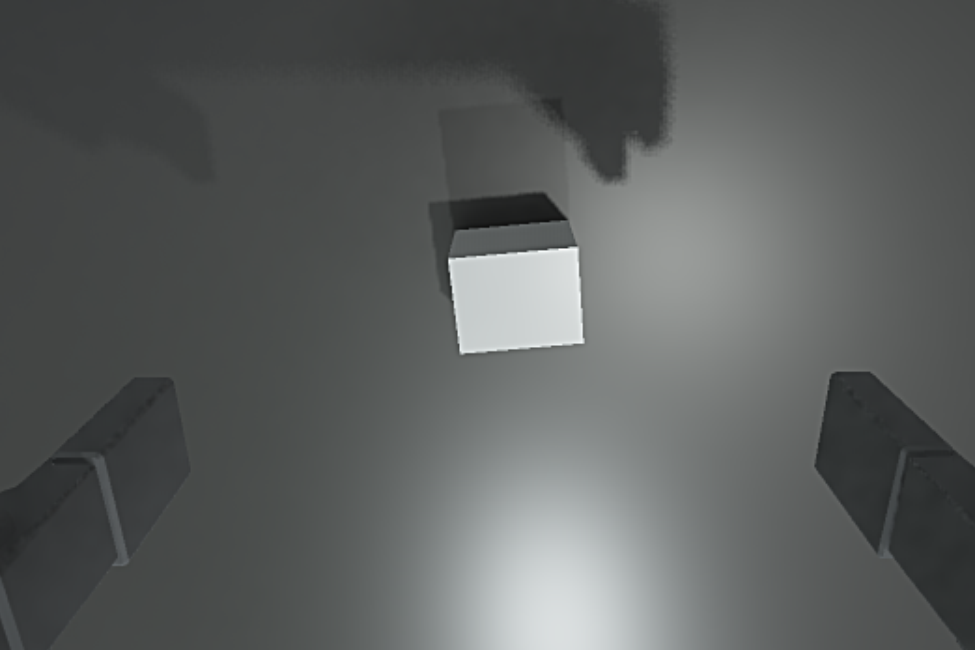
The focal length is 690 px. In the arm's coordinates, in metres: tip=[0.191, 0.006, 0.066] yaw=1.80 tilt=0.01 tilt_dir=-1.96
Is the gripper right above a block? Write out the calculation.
Block: pixel (516, 286)
Where the gripper would land: (503, 281)
Offset right in the picture ≈ 0.004 m
Offset up in the picture ≈ -0.002 m
Picture right, in the arm's axes = (cos(yaw), sin(yaw)) = (cos(1.80), sin(1.80)) = (-0.227, 0.974)
Picture up, in the arm's axes = (-sin(yaw), cos(yaw)) = (-0.974, -0.227)
Move = offset right × picture right + offset up × picture up = 0.004 × (-0.227, 0.974) + (-0.002) × (-0.974, -0.227) = (0.001, 0.004) m
Target = tip + move = (0.191, 0.006) + (0.001, 0.004) = (0.192, 0.010) m
Length of the move = √(0.001² + 0.004²) = 0.004 m
Lined up (within 0.02 m)? 0.004 < 0.02, so yes
